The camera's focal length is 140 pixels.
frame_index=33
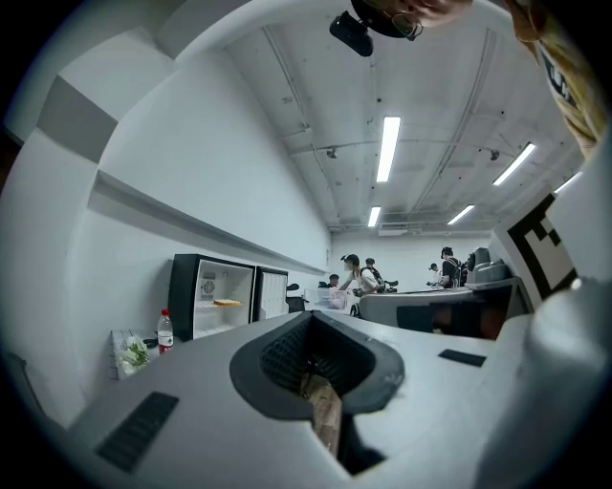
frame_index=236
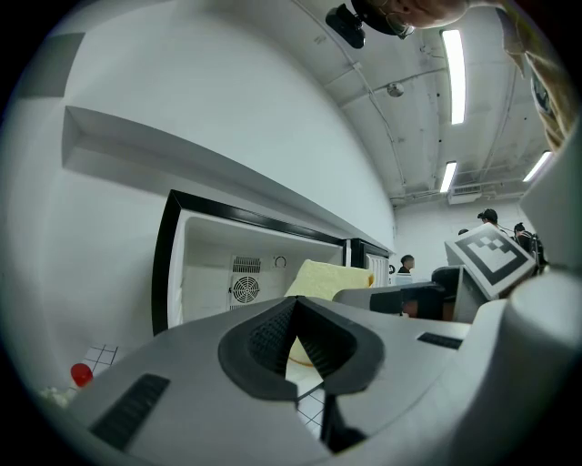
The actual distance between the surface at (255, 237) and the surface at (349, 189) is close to 108.2 cm.
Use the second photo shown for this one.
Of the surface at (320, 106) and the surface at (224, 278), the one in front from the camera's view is the surface at (224, 278).
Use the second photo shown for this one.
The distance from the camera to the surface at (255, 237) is 24.8 cm.
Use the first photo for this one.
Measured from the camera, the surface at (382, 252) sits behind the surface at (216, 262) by 383.0 cm.
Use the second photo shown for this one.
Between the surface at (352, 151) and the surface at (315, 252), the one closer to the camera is the surface at (315, 252).
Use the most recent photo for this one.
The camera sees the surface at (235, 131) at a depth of 41.6 cm.
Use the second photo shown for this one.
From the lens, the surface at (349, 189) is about 109.7 cm away.
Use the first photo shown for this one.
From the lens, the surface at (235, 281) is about 93.3 cm away.
